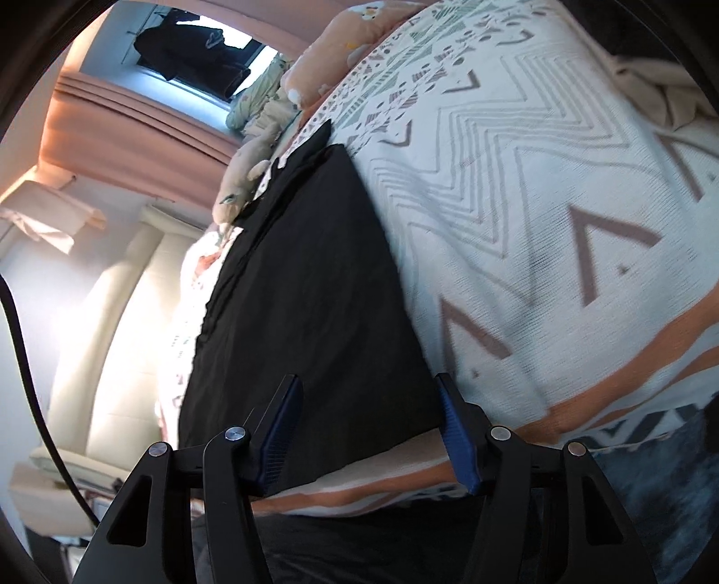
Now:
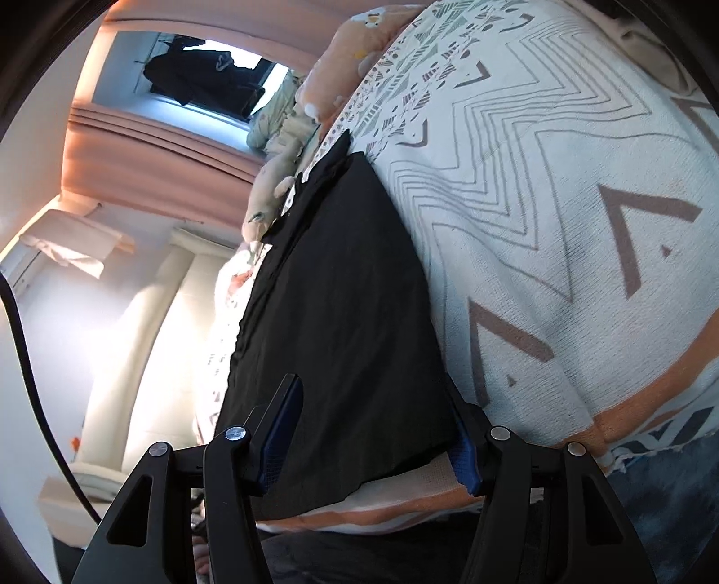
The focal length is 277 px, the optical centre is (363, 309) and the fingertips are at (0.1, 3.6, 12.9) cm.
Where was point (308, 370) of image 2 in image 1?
[279, 355]
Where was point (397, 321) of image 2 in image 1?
[370, 311]
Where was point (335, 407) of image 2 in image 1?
[306, 388]
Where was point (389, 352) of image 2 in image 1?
[362, 339]
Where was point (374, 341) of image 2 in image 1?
[347, 328]
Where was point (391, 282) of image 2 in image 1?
[366, 274]
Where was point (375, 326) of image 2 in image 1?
[349, 314]
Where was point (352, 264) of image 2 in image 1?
[327, 255]
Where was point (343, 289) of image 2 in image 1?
[317, 278]
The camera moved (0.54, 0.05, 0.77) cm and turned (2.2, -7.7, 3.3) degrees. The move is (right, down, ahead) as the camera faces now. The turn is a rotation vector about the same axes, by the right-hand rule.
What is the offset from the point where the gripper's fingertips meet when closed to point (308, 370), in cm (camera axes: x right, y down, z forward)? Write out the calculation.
Match in image 1: (279, 355)
Lens distortion: too large to triangulate
Depth ≈ 18.1 cm
Right of the camera ≈ -3.7 cm
Down from the camera ≈ 4.1 cm
From the fingertips = (right, down, depth) - fingertips = (-3.7, 4.1, 18.1) - (0.1, 3.6, 12.9) = (-3.8, 0.5, 5.2) cm
Would closing now pinch that exact spot? no
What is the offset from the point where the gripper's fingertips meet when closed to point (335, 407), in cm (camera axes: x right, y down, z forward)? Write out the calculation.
Match in image 1: (306, 388)
Lens distortion: too large to triangulate
Depth ≈ 13.8 cm
Right of the camera ≈ -1.5 cm
Down from the camera ≈ 5.1 cm
From the fingertips = (right, down, depth) - fingertips = (-1.5, 5.1, 13.8) - (0.1, 3.6, 12.9) = (-1.6, 1.5, 0.9) cm
Would closing now pinch that exact spot? maybe
